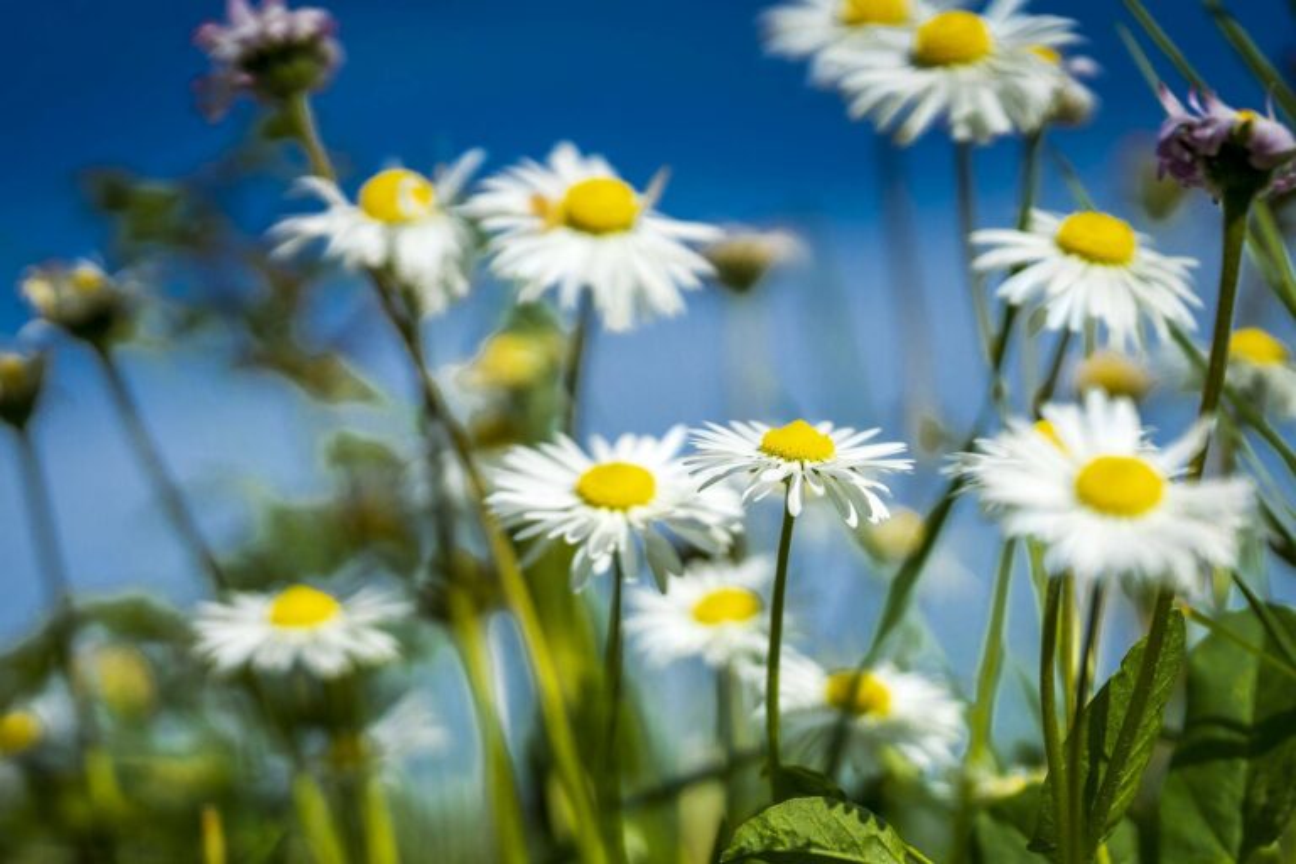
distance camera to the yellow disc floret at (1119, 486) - 18 cm
